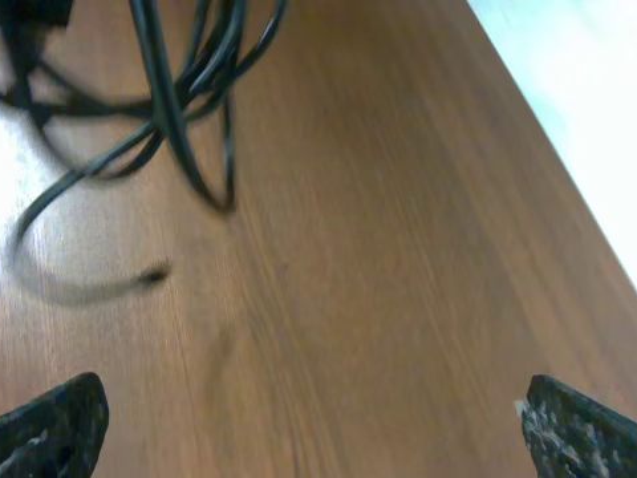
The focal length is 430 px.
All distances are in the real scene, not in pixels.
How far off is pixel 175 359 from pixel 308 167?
0.779ft

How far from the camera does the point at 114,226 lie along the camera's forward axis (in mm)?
409

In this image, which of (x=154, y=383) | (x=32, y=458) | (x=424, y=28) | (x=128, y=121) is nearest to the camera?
(x=32, y=458)

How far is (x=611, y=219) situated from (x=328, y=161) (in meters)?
0.334

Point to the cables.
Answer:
(167, 120)

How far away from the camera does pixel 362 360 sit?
0.394 metres

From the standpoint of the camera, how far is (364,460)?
0.359 metres

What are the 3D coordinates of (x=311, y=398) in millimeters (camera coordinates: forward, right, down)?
(372, -6, 138)

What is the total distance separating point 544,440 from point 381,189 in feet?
1.326

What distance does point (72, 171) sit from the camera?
1.394 ft

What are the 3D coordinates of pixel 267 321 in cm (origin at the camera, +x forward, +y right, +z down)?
(39.4, -4.7, 7.6)

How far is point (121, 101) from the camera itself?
470 millimetres

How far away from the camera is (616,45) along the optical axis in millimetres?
450

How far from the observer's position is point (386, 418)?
1.233 ft

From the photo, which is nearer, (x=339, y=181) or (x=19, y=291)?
(x=19, y=291)

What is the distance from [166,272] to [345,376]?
0.189m

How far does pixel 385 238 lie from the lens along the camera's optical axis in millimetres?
453

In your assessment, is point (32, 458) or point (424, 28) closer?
point (32, 458)
